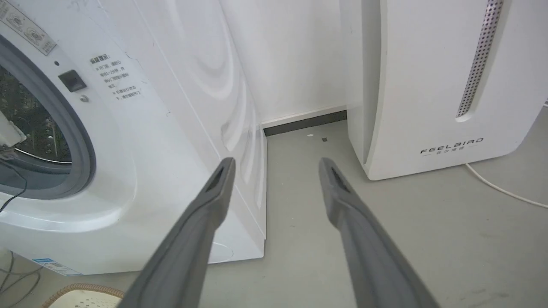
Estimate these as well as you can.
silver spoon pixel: not in view
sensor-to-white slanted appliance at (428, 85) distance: 38 cm
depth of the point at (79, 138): 28 cm
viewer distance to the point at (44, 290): 60 cm
